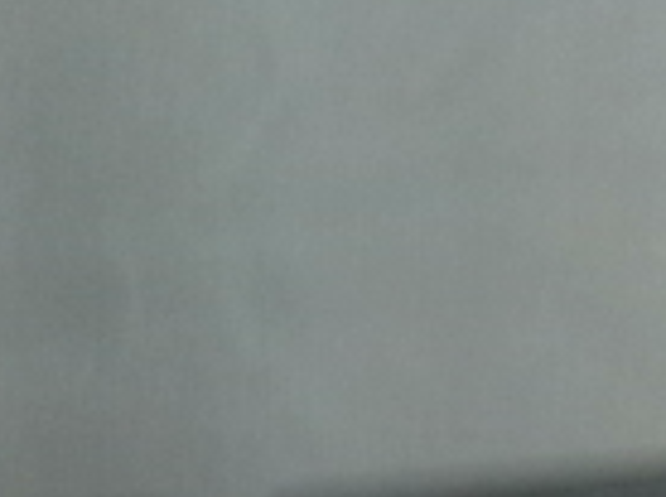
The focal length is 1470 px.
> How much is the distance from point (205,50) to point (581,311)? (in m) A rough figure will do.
0.15 m
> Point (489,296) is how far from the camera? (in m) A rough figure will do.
0.48 m
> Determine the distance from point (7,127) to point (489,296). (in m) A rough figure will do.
0.16 m
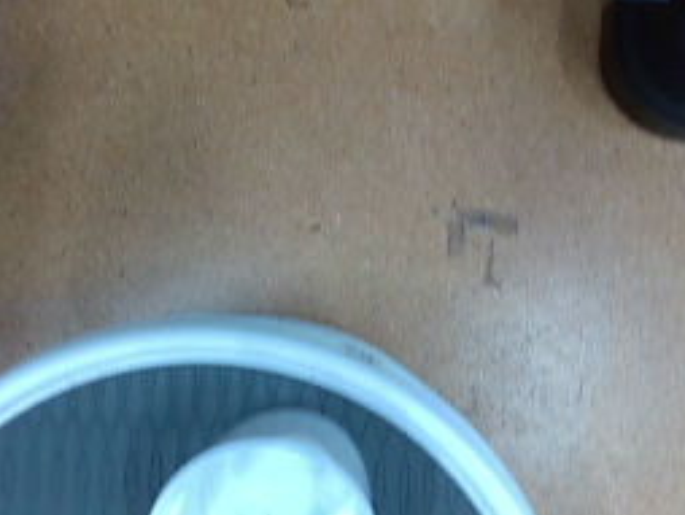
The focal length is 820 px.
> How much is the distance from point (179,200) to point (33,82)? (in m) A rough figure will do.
0.12 m
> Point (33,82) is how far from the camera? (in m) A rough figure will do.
0.53 m
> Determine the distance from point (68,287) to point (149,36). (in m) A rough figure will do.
0.17 m
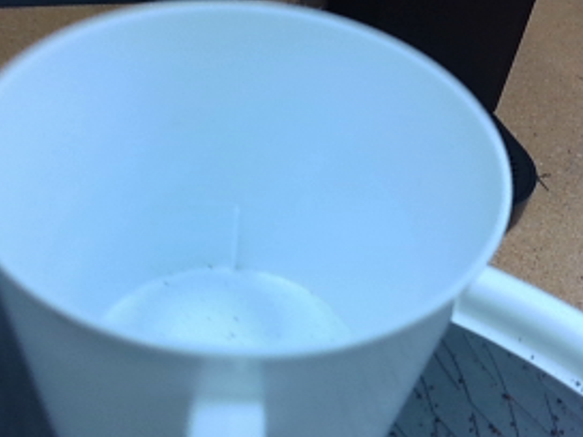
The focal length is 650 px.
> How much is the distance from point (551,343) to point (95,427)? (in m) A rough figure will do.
0.12 m
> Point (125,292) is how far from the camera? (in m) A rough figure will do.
0.15 m
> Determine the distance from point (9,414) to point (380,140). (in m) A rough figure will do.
0.10 m
